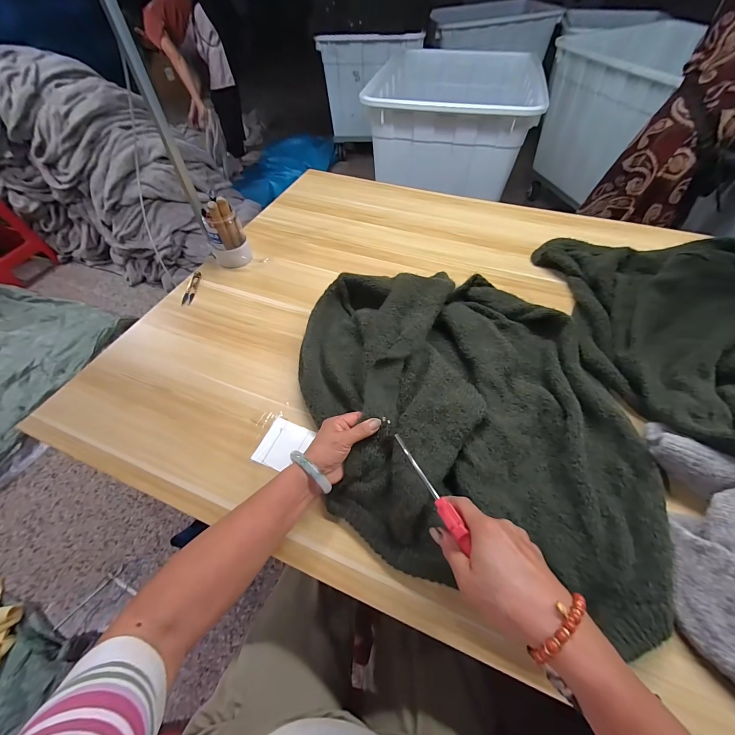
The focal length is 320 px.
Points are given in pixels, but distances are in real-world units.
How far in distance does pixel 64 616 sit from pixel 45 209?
6.264ft

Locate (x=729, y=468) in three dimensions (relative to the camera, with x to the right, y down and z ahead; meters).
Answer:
(0.446, 0.124, 0.395)

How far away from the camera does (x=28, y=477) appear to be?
1122 mm

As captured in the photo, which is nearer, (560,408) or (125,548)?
(560,408)

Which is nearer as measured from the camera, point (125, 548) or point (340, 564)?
point (340, 564)

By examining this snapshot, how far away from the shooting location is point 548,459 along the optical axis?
46.8cm

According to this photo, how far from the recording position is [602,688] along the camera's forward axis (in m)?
0.214

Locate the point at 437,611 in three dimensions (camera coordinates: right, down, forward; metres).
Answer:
(0.079, 0.276, 0.362)

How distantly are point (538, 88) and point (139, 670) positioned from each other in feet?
6.397

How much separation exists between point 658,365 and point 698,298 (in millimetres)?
211

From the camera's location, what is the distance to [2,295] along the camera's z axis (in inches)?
63.87

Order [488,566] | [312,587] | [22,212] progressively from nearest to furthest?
[488,566] → [312,587] → [22,212]

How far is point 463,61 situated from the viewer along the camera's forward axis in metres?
1.677

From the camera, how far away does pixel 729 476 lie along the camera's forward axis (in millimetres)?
393

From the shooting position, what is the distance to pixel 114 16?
0.456 m

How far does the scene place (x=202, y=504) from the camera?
1.469ft

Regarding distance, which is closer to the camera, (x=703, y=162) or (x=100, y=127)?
(x=703, y=162)

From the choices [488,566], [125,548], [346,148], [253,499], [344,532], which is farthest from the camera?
[346,148]

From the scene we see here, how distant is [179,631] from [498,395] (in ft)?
1.566

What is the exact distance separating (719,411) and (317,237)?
0.819m

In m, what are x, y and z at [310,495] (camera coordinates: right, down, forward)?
(-0.072, 0.161, 0.405)

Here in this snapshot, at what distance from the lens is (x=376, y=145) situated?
4.606ft

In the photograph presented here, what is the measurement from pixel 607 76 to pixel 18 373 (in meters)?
2.866
